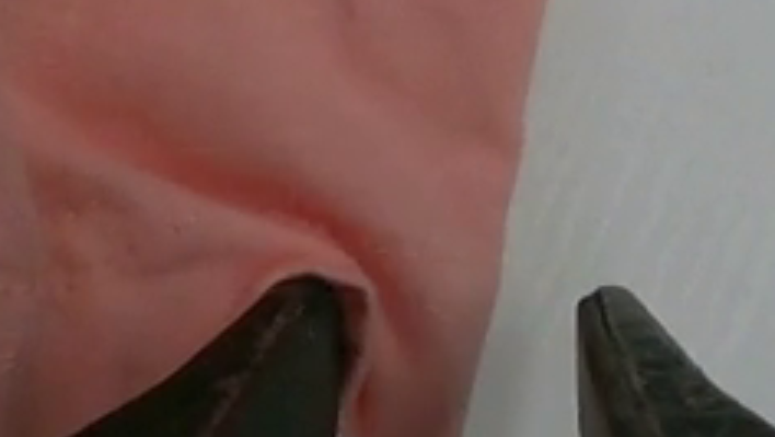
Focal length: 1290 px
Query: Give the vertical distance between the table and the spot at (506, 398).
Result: approx. 0 millimeters
